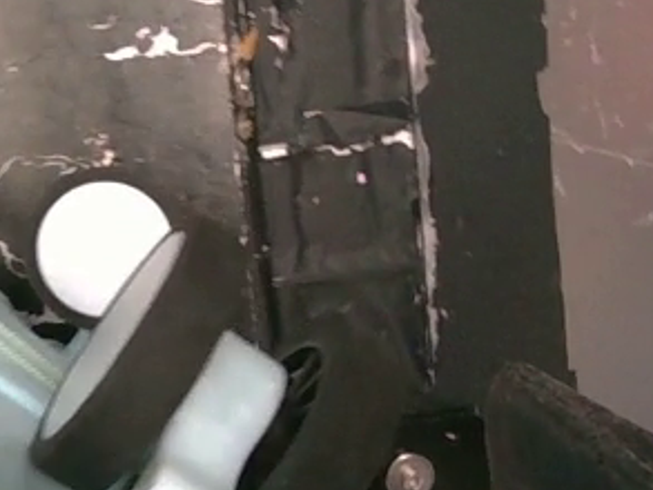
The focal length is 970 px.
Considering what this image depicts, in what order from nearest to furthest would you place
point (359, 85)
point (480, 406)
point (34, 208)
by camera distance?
point (34, 208), point (359, 85), point (480, 406)

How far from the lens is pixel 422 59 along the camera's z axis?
37.9 cm

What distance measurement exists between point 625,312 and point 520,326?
0.153ft

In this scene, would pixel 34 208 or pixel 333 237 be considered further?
pixel 333 237

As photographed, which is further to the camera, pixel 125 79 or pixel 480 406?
pixel 480 406

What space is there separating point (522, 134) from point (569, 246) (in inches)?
1.98

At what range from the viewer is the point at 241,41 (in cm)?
36.6

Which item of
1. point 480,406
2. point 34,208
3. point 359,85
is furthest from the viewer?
point 480,406

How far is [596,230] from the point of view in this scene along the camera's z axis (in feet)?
1.338

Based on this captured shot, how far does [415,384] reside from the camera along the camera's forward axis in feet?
1.307

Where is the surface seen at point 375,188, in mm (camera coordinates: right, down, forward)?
(18, -22, 384)

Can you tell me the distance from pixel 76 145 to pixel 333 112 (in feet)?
0.325

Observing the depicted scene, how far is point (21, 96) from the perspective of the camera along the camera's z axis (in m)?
0.345

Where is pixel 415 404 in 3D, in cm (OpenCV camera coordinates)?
(3.6, 6.5, 40.0)

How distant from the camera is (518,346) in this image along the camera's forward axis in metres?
0.405

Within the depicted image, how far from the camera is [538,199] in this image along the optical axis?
0.400 metres

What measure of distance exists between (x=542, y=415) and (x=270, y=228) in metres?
0.257

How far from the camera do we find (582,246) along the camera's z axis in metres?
0.407

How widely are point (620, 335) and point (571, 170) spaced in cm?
7.3

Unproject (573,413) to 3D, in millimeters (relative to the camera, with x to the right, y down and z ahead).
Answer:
(30, 21, 121)

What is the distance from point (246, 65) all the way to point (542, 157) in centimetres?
12.5

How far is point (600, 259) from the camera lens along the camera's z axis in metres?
0.410
